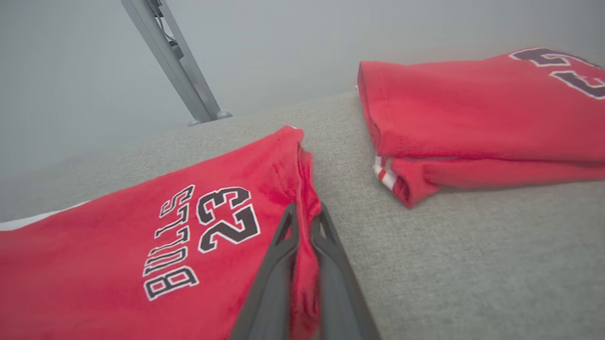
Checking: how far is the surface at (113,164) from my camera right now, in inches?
10.8 in

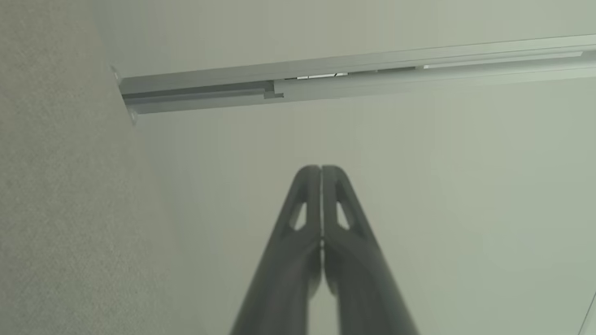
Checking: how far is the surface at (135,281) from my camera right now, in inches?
14.2 in

